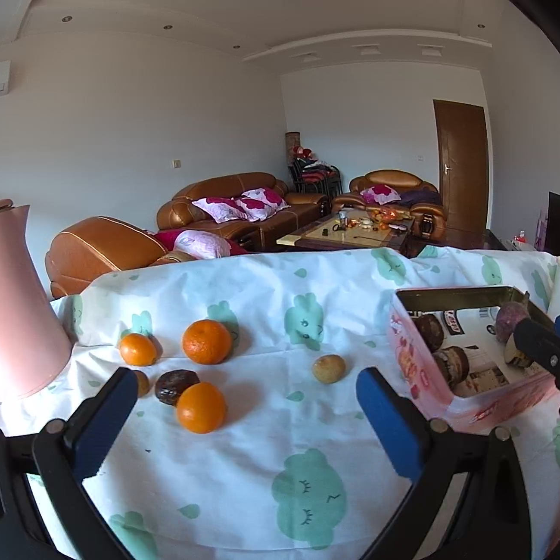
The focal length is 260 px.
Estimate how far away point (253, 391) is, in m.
0.21
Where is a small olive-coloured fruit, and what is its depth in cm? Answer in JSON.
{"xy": [329, 368], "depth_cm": 20.4}
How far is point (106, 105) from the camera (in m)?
1.75
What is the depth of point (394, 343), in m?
0.23
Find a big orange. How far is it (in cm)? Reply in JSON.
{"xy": [206, 341], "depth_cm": 24.0}
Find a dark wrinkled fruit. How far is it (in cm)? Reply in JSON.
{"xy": [175, 381], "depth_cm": 20.4}
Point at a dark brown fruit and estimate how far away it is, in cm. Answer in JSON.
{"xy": [429, 327], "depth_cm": 20.5}
